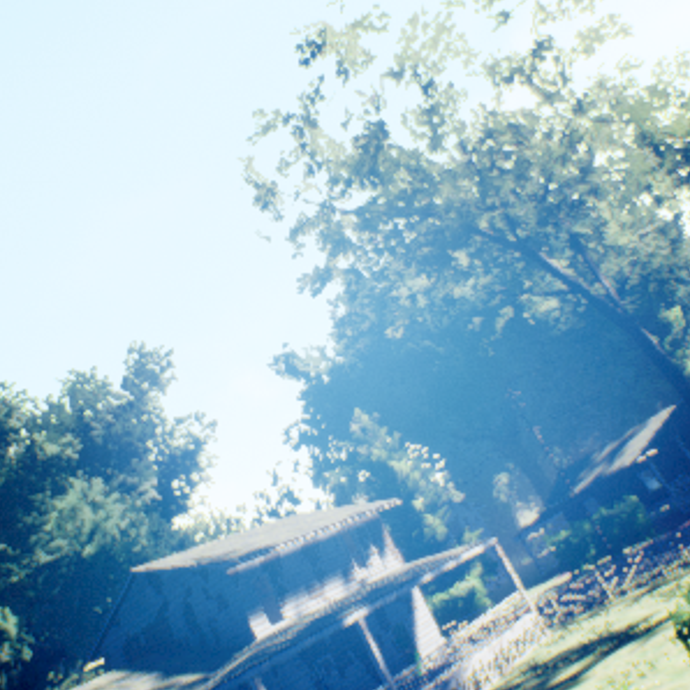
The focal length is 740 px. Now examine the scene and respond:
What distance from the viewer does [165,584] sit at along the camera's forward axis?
103 feet

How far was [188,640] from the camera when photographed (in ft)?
101

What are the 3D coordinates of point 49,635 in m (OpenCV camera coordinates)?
(-16.86, 16.39, 41.82)

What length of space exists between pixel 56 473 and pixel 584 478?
40496mm

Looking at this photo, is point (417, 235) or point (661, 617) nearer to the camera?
point (661, 617)

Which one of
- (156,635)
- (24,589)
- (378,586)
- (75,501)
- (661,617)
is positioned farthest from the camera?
(24,589)

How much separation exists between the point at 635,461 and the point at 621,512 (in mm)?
11583

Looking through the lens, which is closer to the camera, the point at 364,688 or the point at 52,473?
the point at 364,688

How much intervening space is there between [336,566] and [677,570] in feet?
45.0

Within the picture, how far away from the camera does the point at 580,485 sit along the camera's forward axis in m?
61.0

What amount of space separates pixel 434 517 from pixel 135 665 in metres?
36.2

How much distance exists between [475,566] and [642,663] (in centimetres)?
4188

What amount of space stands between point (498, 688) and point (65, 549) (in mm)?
25706

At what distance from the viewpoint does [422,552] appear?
61.0 m

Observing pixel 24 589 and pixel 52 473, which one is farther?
pixel 52 473

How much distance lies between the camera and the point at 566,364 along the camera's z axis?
78.8 metres

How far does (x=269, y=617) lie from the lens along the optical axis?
29.6 meters

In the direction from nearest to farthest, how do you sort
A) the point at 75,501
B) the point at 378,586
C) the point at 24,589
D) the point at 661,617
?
the point at 661,617 → the point at 378,586 → the point at 75,501 → the point at 24,589

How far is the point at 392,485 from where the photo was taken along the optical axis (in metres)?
62.0

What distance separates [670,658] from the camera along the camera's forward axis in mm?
19206

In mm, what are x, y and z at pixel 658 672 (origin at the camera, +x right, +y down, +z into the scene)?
(7371, 7756, 18564)

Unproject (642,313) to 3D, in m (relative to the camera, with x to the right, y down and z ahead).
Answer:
(29.59, -3.28, 76.52)

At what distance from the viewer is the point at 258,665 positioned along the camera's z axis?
71.1 ft
